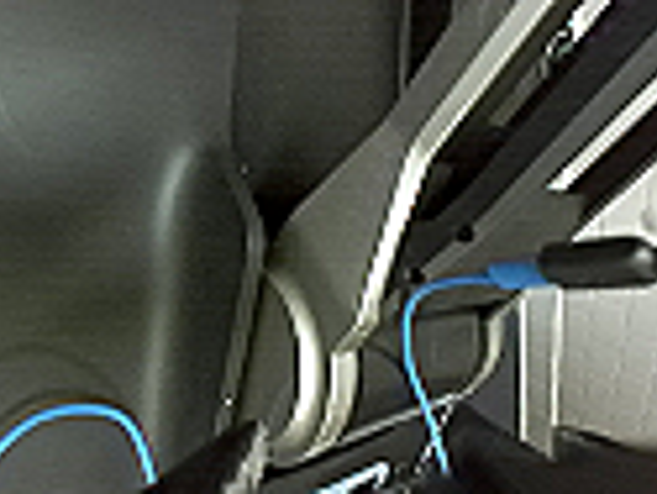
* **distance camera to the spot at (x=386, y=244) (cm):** 21.7
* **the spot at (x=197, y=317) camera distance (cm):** 25.7
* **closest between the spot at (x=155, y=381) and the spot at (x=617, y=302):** spot at (x=155, y=381)
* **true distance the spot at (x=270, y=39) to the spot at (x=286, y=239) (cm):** 15.1
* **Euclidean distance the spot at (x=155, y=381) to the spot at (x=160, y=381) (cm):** 0.3
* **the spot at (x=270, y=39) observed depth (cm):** 31.9
